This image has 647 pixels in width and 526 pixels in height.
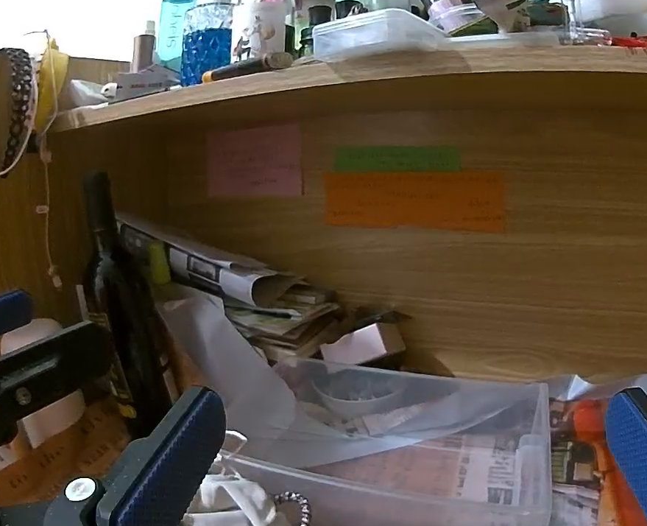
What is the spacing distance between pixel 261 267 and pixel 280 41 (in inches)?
9.80

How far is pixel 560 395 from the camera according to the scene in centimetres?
44.2

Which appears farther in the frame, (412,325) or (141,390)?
(412,325)

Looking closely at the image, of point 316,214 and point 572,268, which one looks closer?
point 572,268

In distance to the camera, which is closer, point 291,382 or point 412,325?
point 291,382

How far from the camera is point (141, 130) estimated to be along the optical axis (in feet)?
1.758

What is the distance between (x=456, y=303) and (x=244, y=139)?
328 mm

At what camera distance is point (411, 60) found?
0.240 m

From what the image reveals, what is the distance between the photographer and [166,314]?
438 millimetres

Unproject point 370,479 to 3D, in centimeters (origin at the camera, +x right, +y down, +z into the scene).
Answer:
(3.5, 19.2, 37.1)

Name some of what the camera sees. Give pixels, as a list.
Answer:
- clear bin (426, 464)

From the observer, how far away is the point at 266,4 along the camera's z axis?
0.314 metres

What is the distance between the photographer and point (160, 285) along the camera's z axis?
0.467m

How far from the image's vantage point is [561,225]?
411 millimetres

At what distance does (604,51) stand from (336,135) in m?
0.343

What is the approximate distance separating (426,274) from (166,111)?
31.7 cm

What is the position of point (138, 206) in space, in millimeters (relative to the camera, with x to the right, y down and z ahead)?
(-259, -76, 593)

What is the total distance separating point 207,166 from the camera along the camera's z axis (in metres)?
0.597
